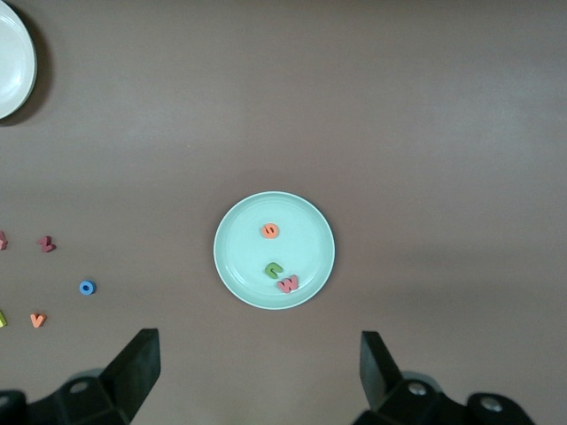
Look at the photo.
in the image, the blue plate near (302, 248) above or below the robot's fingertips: above
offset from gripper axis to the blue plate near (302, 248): 4.3 centimetres right, 4.6 centimetres down
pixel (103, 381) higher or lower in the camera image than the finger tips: lower
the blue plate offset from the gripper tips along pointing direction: 41.2 centimetres
